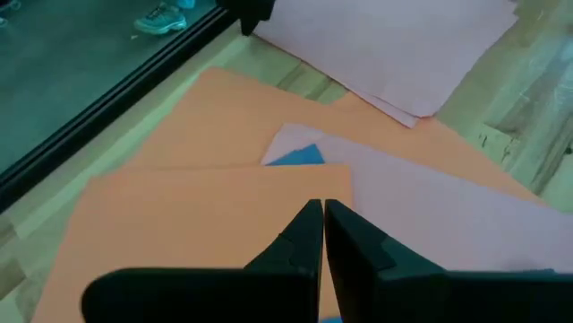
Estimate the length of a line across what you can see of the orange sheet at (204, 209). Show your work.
Real span ≈ 30.9 cm
Edges: (55, 261), (335, 165)
Span in the image = √((335 - 55)² + (261 - 165)²) = 296 px
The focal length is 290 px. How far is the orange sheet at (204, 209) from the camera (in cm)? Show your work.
Depth = focal length · real span / span in the image = 290 · 30.9 / 296 = 30.3 cm
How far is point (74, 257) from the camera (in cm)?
29.7
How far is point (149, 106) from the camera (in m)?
0.385
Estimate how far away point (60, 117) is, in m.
1.492
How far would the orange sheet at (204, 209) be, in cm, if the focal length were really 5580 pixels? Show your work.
Depth = focal length · real span / span in the image = 5580 · 30.9 / 296 = 582.5 cm
